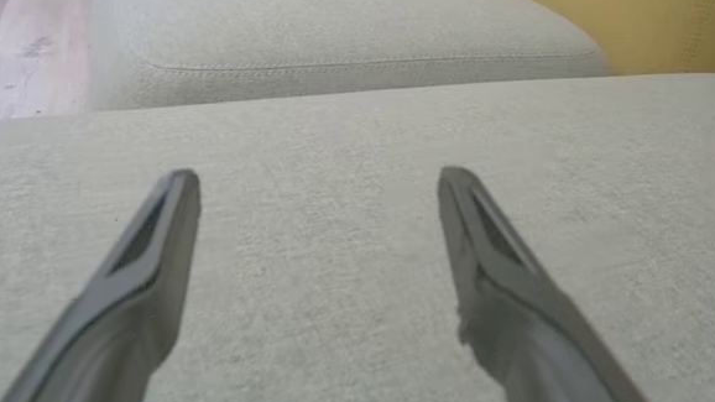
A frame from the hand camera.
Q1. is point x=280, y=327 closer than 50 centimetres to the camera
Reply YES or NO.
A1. YES

